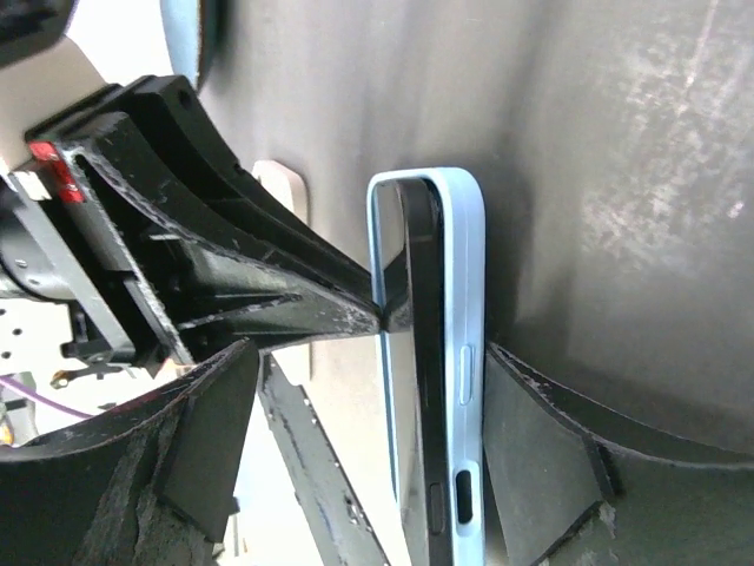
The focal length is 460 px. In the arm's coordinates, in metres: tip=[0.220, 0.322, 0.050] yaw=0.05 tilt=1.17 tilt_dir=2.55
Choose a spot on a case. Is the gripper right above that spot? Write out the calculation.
Case: at (462, 355)
Where the gripper would land: (455, 330)
Offset right in the image ≈ 0.030 m
Offset up in the image ≈ 0.006 m (as if seen from straight overhead; perspective puts the point's pixel below the landing spot)
Image right, in the arm's axes = (cos(yaw), sin(yaw)) = (cos(0.05), sin(0.05)) = (0.999, 0.050)
Image up, in the arm's axes = (-sin(yaw), cos(yaw)) = (-0.050, 0.999)
Move = offset right × image right + offset up × image up = 0.030 × (0.999, 0.050) + 0.006 × (-0.050, 0.999) = (0.030, 0.007) m
Goal = tip + move = (0.220, 0.322) + (0.030, 0.007) = (0.250, 0.329) m
Distance to move = √(0.030² + 0.007²) = 0.031 m
Lined up (within 0.02 m)? 0.031 ≥ 0.02, so no
